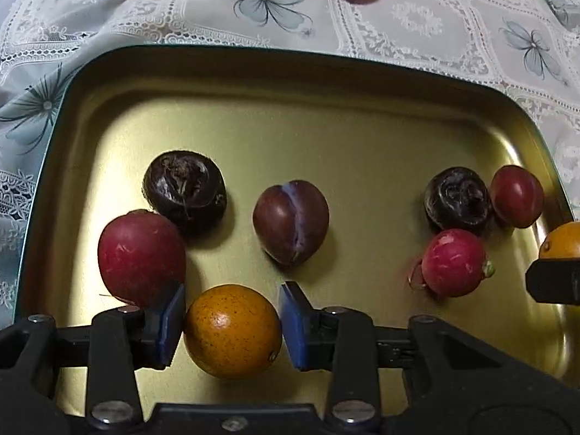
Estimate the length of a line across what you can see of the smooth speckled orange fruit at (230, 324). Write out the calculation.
Physical span ≈ 3.4 cm
Edges: (224, 284), (239, 379)
Span in the image = √((239 - 224)² + (379 - 284)²) = 96 px
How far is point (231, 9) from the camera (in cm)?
27.3
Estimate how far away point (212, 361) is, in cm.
13.0
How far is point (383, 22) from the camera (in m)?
0.296
